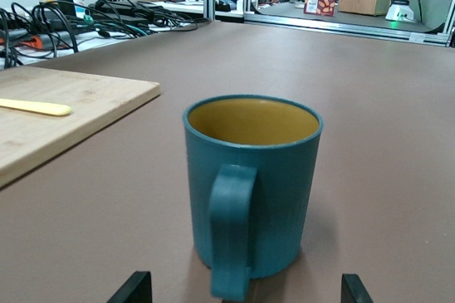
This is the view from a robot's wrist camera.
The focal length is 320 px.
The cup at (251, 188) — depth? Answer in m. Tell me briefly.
0.146 meters from the camera.
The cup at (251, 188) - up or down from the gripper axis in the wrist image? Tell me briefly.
Up, toward the cup at (251, 188).
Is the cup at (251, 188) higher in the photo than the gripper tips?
Yes.
